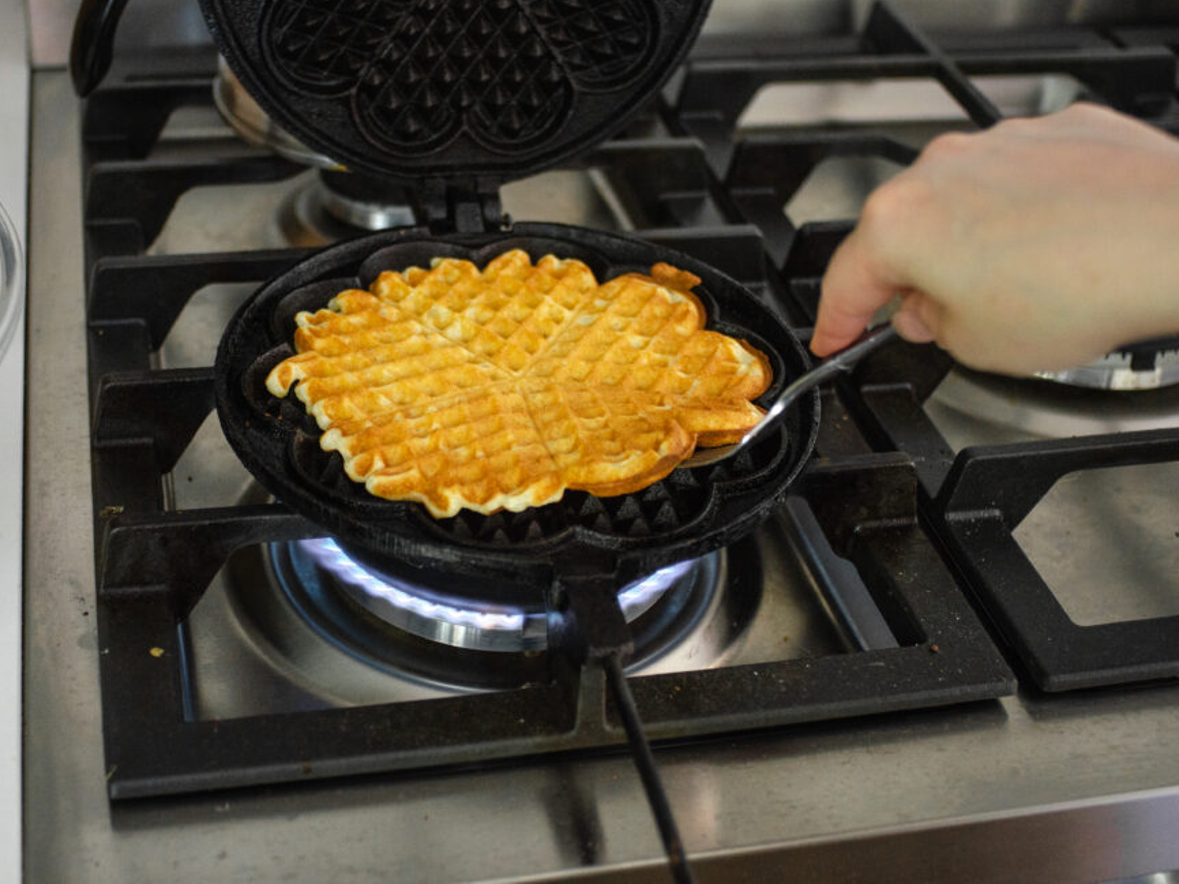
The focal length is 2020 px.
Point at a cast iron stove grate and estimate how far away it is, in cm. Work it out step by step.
Position in the image: (495, 719)
Endpoints: (97, 426), (991, 643)
Size in the image = √((991 - 97)² + (643 - 426)²) = 920 px
Real size ≈ 30.9 cm
Distance from the camera = focal length × real size / size in the image = 2020 × 30.9 / 920 = 67.8 cm
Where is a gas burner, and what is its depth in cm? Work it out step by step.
Position in the image: (475, 622)
Endpoints: (240, 606), (743, 622)
Size in the image = √((743 - 240)² + (622 - 606)²) = 503 px
Real size ≈ 17.3 cm
Distance from the camera = focal length × real size / size in the image = 2020 × 17.3 / 503 = 69.5 cm
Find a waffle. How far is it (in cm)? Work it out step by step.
Position in the image: (518, 379)
Endpoints: (270, 384), (769, 379)
Size in the image = √((769 - 270)² + (384 - 379)²) = 499 px
Real size ≈ 18.4 cm
Distance from the camera = focal length × real size / size in the image = 2020 × 18.4 / 499 = 74.5 cm
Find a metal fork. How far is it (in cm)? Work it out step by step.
Position in the image: (798, 393)
Endpoints: (680, 465), (890, 325)
Size in the image = √((890 - 680)² + (465 - 325)²) = 252 px
Real size ≈ 8.6 cm
Distance from the camera = focal length × real size / size in the image = 2020 × 8.6 / 252 = 68.9 cm
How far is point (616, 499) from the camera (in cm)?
69.4
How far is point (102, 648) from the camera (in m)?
0.65
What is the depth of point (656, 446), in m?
0.70
